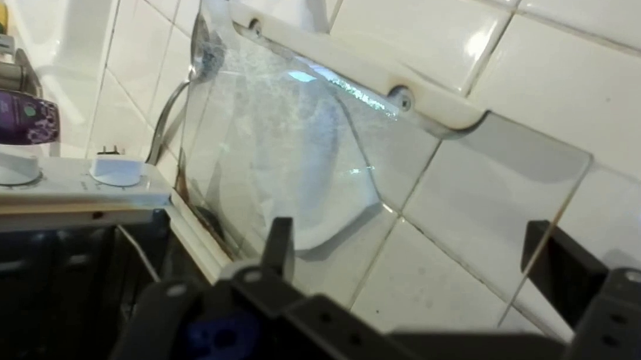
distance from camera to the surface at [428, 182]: 22.5 cm
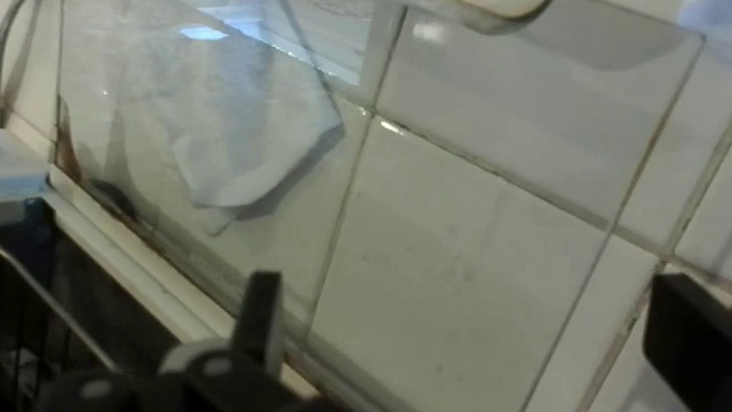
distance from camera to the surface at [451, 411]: 26.2 cm
